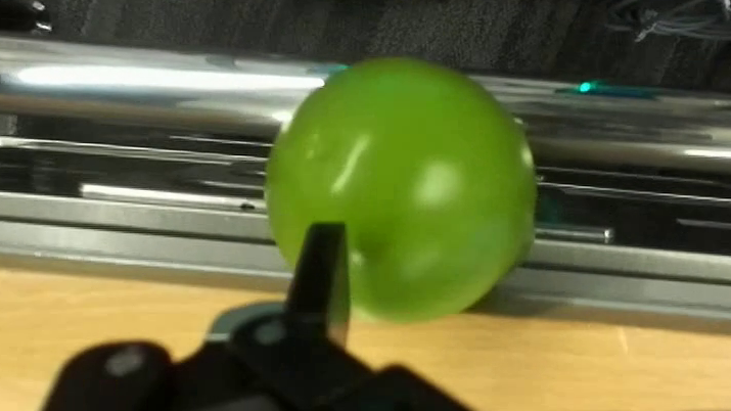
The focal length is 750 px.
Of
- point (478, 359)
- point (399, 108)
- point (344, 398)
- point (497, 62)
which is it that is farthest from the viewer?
point (497, 62)

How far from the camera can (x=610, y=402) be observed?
19.8 centimetres

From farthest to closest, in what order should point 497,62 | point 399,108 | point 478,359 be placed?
point 497,62, point 478,359, point 399,108

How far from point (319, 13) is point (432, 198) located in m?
0.94

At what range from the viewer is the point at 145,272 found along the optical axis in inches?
8.80

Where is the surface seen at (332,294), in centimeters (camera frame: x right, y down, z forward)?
(-0.5, 1.5, 12.5)

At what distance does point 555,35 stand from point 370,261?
908 mm

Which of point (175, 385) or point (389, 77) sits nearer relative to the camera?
point (175, 385)

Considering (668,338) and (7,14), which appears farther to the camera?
(7,14)

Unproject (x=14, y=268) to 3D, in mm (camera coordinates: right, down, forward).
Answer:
(-101, 19, 230)

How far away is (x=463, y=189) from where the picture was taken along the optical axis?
166 mm

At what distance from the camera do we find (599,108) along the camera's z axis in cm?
21.2

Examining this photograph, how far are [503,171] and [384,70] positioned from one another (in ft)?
0.12

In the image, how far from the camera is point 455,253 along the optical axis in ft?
0.56

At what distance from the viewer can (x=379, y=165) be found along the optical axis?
16.5cm

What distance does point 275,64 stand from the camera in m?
0.23

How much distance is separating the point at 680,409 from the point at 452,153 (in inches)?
3.85

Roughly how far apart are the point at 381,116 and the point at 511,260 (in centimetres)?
5.0

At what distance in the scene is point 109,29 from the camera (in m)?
1.11

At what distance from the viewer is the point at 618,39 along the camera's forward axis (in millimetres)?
992

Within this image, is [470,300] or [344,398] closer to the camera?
[344,398]

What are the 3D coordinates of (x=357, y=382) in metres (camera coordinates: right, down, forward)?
(-0.001, 0.022, 0.094)
